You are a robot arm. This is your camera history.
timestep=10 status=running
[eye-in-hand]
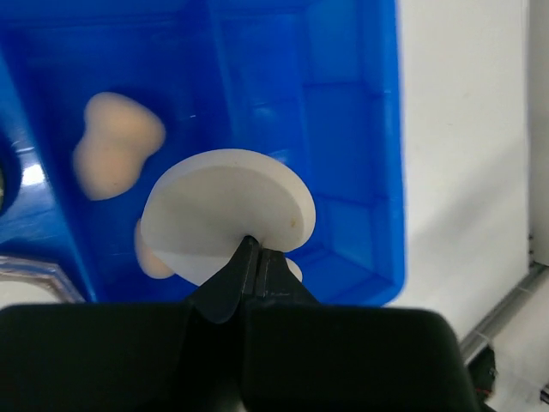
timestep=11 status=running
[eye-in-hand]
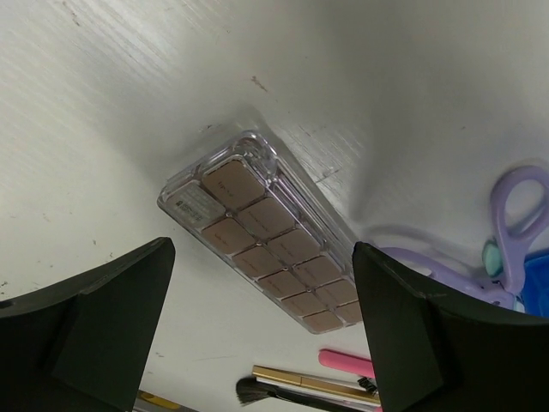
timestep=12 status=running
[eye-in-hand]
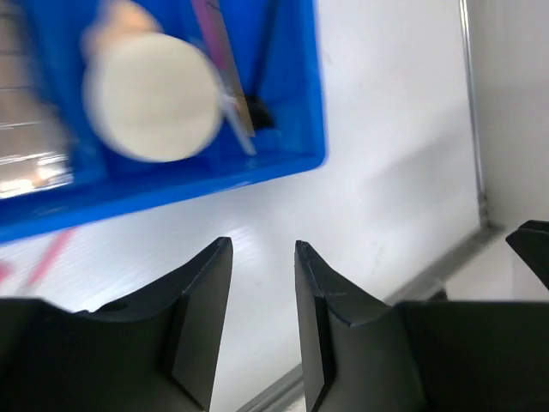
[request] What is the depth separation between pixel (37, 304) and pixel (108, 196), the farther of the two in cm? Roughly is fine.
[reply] 18
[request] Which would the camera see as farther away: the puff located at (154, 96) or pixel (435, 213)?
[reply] pixel (435, 213)
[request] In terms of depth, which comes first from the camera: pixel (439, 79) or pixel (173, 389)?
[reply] pixel (173, 389)
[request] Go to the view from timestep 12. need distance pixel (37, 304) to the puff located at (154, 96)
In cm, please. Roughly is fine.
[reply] 22
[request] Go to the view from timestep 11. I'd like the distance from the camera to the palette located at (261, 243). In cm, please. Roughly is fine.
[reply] 15
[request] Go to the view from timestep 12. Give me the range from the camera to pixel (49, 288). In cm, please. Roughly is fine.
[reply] 28
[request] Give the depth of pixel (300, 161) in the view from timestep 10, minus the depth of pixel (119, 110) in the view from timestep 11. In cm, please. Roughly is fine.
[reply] 13
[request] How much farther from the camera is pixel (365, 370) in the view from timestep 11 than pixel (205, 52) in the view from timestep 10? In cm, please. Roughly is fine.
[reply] 4
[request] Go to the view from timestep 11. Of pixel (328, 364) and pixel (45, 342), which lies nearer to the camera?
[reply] pixel (45, 342)
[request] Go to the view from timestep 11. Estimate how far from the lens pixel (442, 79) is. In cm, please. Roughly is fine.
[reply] 11
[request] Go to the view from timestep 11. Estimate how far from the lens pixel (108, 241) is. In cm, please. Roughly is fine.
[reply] 17
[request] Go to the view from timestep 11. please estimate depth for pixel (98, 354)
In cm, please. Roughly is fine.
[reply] 9
